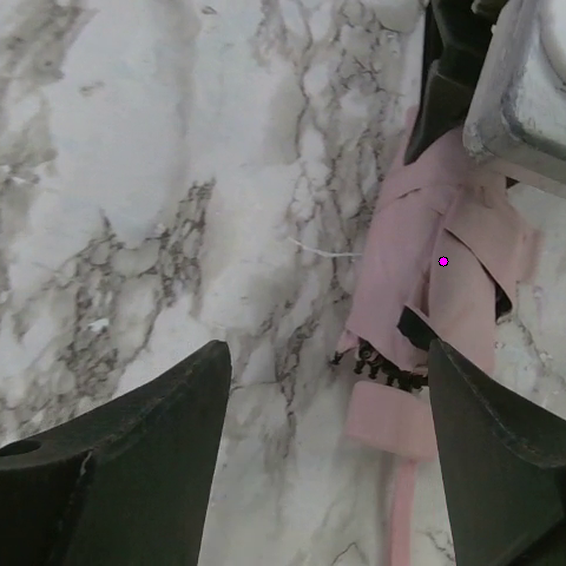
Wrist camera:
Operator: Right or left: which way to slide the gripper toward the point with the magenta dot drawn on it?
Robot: Right.
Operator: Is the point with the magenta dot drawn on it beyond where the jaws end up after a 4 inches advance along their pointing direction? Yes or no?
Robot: No.
